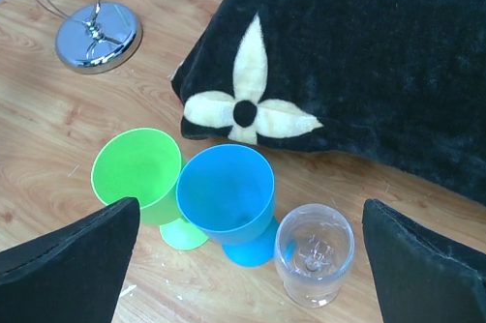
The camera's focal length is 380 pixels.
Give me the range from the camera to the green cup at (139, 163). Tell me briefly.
It's 385 millimeters away.
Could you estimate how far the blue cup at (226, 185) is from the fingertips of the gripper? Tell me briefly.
About 237 millimeters straight-line.
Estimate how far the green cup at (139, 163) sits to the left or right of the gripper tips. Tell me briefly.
122 millimeters to the left, roughly.
